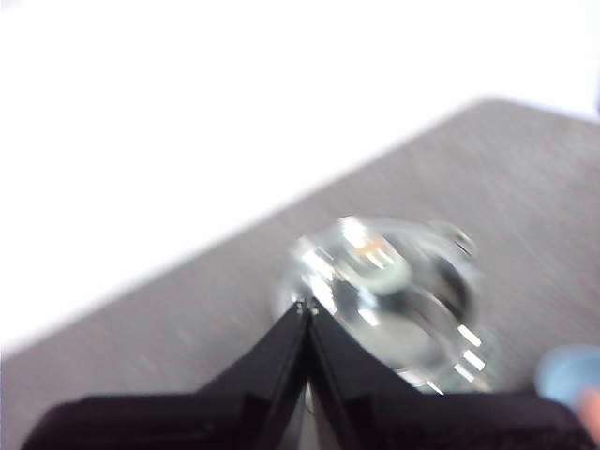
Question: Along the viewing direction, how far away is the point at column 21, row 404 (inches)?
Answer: 25.1

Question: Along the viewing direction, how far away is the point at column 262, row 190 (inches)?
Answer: 35.6

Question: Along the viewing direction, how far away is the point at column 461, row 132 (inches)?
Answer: 39.0

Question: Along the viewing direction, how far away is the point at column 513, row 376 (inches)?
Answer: 20.4

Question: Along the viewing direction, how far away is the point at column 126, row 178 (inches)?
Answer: 29.1

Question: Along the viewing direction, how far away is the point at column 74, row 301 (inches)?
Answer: 30.3

